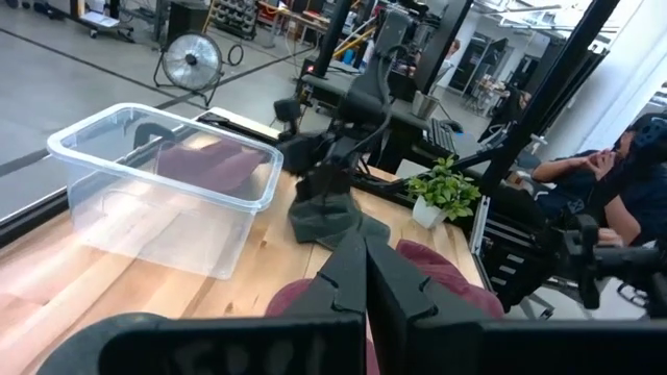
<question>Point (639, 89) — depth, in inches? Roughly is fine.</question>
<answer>123</answer>
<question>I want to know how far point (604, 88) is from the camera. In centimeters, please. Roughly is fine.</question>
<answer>339</answer>
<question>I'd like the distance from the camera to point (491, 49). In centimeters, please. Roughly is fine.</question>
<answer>400</answer>
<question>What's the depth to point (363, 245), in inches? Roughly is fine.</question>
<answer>4</answer>
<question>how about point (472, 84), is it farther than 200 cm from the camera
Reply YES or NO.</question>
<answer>YES</answer>
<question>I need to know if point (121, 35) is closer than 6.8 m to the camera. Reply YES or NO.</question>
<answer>YES</answer>
